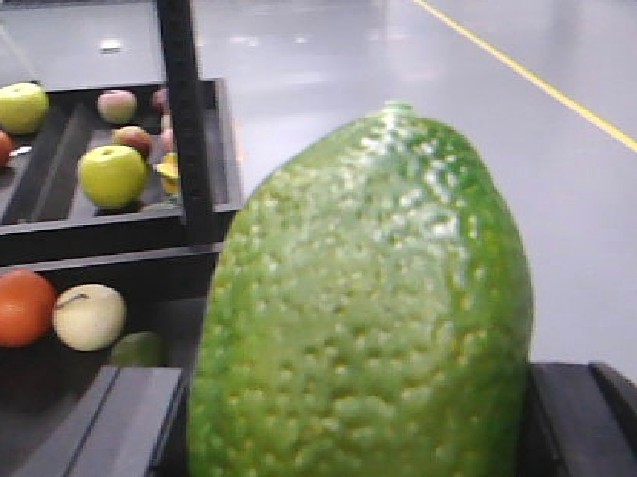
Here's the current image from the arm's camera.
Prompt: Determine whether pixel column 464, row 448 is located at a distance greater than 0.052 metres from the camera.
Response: yes

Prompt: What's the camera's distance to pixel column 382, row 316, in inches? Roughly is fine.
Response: 4 inches

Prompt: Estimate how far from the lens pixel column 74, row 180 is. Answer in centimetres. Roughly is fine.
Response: 145 centimetres

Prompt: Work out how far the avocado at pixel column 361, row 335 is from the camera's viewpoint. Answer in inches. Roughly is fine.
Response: 4 inches

